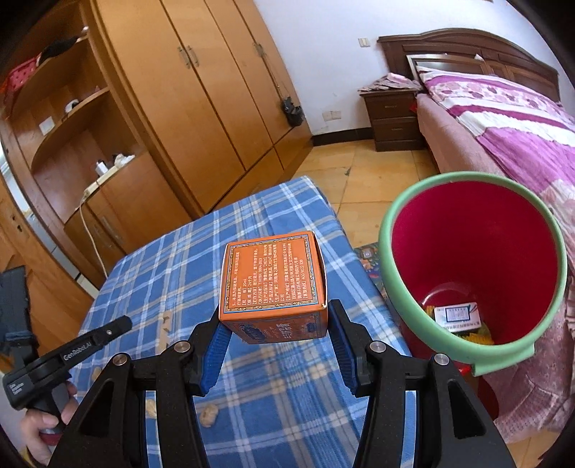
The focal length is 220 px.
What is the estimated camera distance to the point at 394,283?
17.8 cm

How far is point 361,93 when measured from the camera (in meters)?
1.33

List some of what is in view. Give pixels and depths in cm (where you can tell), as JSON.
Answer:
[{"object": "small white packet", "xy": [456, 315], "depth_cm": 26.8}, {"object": "orange box", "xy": [273, 284], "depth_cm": 9.7}, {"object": "bed", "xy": [503, 108]}]

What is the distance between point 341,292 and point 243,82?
144.4 centimetres

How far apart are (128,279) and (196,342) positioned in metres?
0.46

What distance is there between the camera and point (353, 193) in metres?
1.32

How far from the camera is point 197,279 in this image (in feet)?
1.05

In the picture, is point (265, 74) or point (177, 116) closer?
point (177, 116)

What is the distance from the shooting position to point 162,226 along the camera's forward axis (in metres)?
0.87

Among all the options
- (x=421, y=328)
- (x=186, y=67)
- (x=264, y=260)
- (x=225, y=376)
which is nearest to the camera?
(x=264, y=260)

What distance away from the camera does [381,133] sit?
1.47m

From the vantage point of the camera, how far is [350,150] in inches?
70.72

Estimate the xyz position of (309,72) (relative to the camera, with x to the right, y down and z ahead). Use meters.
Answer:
(0.244, -1.586, 1.563)

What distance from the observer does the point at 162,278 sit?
0.36 m

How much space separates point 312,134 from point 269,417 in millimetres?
2317

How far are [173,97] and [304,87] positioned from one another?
1.44 meters

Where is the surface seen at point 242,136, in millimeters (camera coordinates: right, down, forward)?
(-234, -633, 1161)

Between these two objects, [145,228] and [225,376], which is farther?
[145,228]
